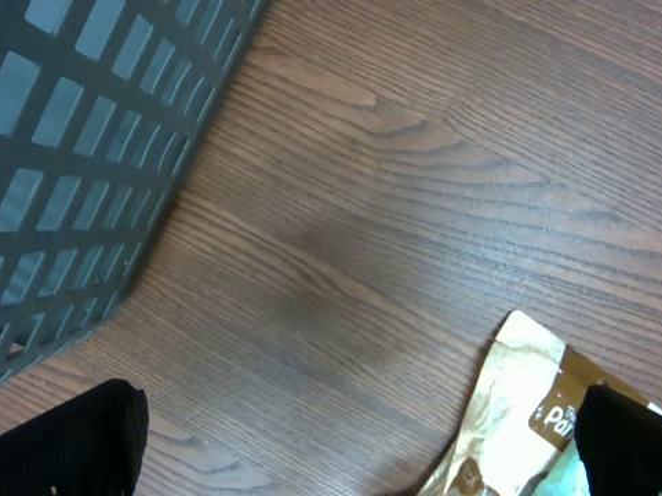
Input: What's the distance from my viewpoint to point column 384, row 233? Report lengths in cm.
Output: 31.7
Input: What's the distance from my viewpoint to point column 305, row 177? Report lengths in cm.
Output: 32.4
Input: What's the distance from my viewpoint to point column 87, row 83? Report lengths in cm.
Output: 18.0
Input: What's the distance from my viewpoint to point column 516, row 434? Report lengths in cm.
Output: 29.0
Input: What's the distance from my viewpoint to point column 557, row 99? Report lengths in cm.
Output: 30.0
